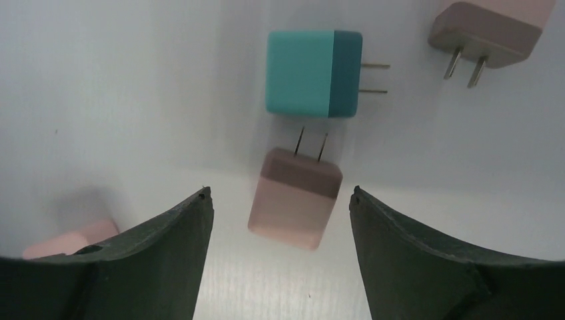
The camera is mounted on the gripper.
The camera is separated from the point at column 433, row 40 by 0.150 m.
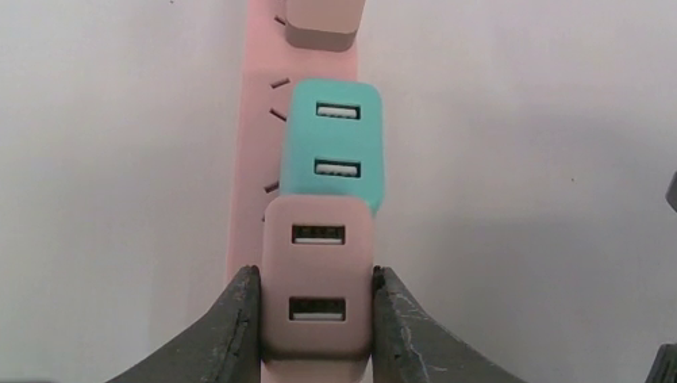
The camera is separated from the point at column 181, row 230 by 0.216 m.
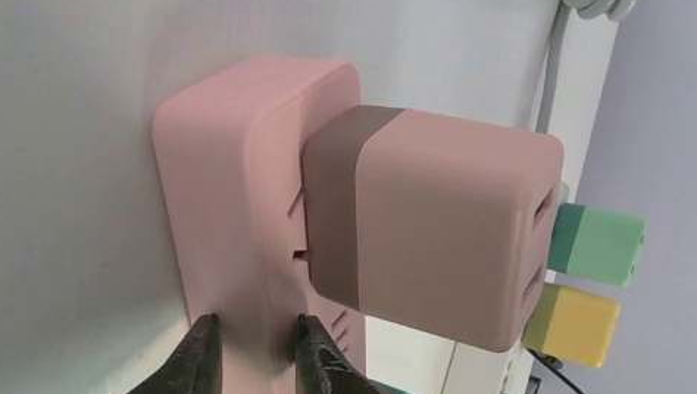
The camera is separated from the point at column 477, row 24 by 0.285 m.
